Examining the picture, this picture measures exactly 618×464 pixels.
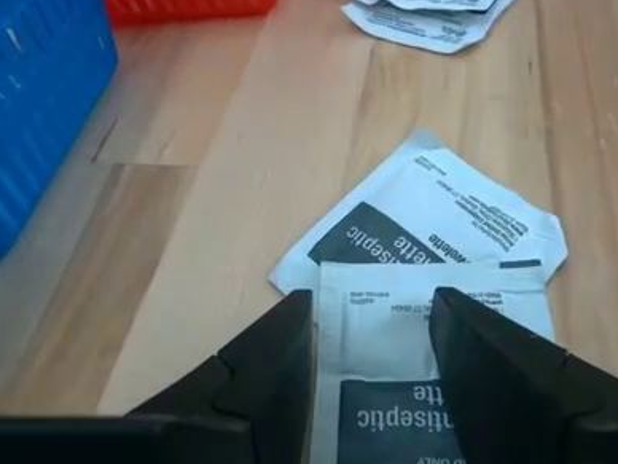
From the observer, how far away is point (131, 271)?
0.369 ft

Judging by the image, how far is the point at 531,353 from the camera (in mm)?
74

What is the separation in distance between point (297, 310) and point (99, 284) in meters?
0.05

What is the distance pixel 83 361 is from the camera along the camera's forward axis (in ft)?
0.34

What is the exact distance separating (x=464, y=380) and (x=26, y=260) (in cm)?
10.0

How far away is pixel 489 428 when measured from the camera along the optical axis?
3.08 inches

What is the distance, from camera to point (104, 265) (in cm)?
11.5

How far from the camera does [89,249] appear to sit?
11.9 cm

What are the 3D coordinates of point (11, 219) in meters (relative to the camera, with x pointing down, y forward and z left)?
(-0.003, 0.125, 0.071)

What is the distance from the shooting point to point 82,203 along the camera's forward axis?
12.8 centimetres

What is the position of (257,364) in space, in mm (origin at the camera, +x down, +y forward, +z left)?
(18, 72, 7)

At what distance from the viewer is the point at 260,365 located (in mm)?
71

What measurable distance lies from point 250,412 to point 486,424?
4.1 centimetres

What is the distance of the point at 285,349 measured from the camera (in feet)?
0.26

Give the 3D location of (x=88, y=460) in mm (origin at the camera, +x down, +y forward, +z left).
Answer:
(16, 36, 15)

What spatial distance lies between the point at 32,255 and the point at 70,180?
2.2cm
